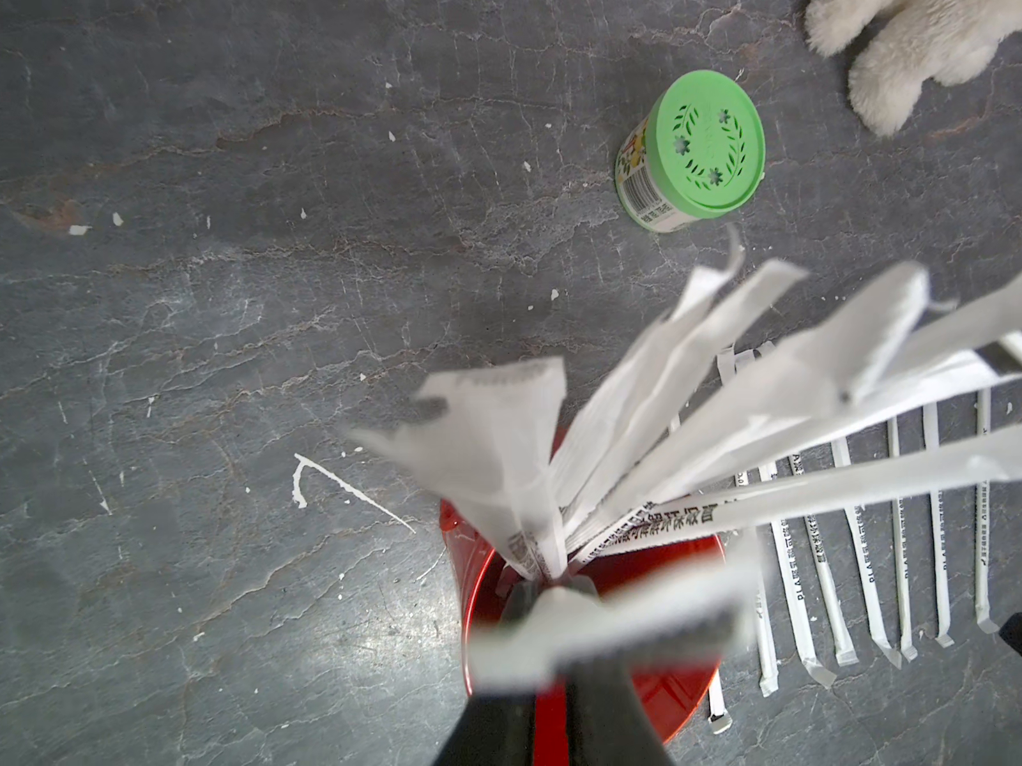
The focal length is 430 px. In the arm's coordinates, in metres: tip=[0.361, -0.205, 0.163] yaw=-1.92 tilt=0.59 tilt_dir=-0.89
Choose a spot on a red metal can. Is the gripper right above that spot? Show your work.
Red metal can: at (669, 689)
Spot straight below the gripper: (462, 474)
Error right in the image ≈ 0.058 m
Error up in the image ≈ -0.054 m
Image right, in the arm's axes = (cos(yaw), sin(yaw)) = (cos(-1.92), sin(-1.92)) = (-0.342, -0.940)
Image up, in the arm's axes = (-sin(yaw), cos(yaw)) = (0.940, -0.342)
Move = error right * image right + error up * image up = 0.058 * (-0.342, -0.940) + (-0.054) * (0.940, -0.342) = (-0.071, -0.036) m
New position = tip + move = (0.361, -0.205) + (-0.071, -0.036) = (0.290, -0.241) m
Distance to move = sqrt((-0.071)^2 + (-0.036)^2) = 0.080 m
Lined up (within 0.02 m)? 0.080 >= 0.02, so no
